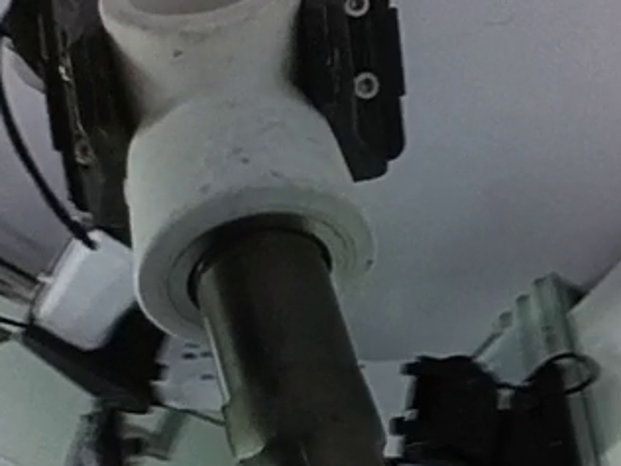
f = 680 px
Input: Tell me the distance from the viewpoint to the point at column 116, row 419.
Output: approx. 25.4 inches
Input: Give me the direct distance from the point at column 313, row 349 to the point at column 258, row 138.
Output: approx. 1.3 inches
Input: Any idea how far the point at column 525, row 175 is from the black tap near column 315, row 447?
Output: approx. 21.5 inches
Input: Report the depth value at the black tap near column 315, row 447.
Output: approx. 3.1 inches
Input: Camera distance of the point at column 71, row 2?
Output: approx. 5.6 inches
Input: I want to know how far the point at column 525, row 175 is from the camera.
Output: approx. 23.0 inches
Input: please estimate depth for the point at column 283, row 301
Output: approx. 3.6 inches
